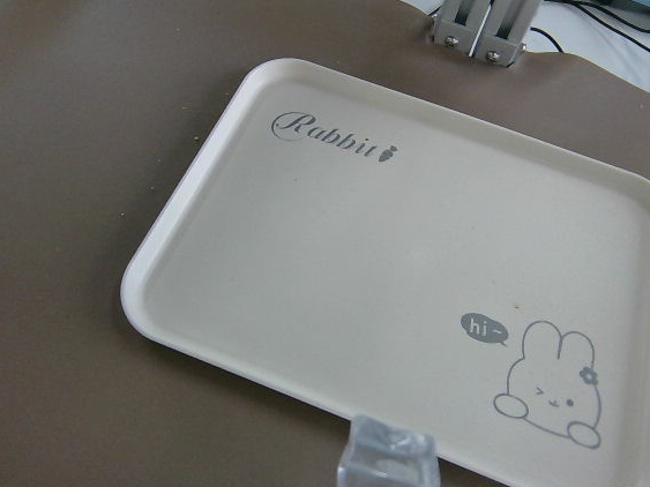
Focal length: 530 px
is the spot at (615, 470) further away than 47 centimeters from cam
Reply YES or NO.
NO

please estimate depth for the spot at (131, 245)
Around 12.7 inches.

